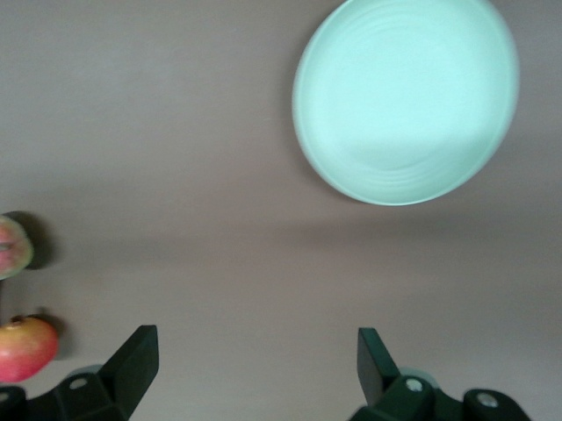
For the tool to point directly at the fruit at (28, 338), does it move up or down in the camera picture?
down

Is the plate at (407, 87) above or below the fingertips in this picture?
above

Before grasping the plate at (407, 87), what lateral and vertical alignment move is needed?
right by 5.8 in; up by 6.7 in

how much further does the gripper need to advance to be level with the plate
8.8 in

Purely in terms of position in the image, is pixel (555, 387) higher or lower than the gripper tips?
lower

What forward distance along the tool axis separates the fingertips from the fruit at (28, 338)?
10.1 in

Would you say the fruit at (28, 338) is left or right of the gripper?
left

